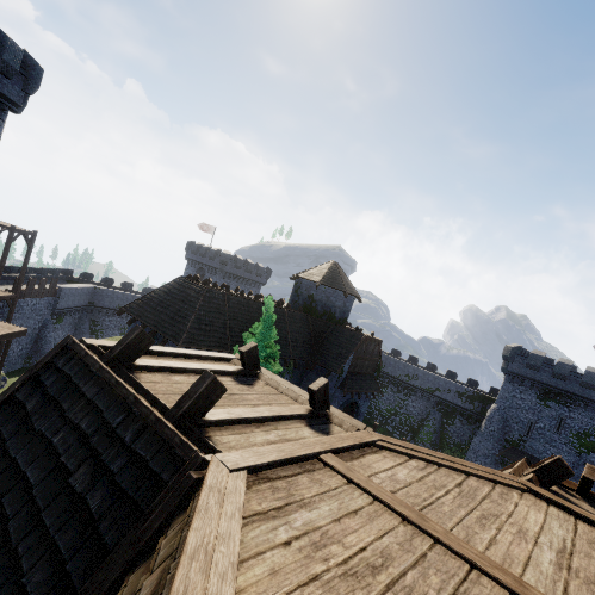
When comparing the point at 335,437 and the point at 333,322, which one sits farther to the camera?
the point at 333,322

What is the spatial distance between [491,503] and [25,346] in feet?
156

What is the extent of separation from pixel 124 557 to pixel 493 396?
55.8 meters

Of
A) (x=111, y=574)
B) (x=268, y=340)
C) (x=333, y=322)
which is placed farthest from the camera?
(x=333, y=322)

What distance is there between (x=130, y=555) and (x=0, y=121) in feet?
97.1

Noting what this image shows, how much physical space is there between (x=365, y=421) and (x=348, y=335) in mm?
30734

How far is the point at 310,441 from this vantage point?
13.4 ft

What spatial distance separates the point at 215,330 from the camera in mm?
22264

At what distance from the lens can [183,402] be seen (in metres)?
3.61

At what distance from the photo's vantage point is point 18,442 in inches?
152

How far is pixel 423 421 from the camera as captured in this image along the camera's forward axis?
51.3m

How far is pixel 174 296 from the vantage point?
918 inches

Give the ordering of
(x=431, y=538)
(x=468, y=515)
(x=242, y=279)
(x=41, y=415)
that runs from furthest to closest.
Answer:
(x=242, y=279) → (x=41, y=415) → (x=468, y=515) → (x=431, y=538)

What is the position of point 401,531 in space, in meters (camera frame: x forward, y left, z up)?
(3.04, -0.85, -1.92)

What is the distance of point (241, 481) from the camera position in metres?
2.89

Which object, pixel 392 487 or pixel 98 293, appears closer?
pixel 392 487

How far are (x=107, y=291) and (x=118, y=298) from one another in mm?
1852

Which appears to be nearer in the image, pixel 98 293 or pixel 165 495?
pixel 165 495

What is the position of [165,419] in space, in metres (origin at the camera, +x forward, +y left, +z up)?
(3.54, 1.25, -1.15)

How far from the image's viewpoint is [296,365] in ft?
90.8

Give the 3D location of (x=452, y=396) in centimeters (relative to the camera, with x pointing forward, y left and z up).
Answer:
(4928, -2022, -1303)

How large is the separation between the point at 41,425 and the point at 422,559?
385cm

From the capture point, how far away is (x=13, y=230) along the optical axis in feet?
102
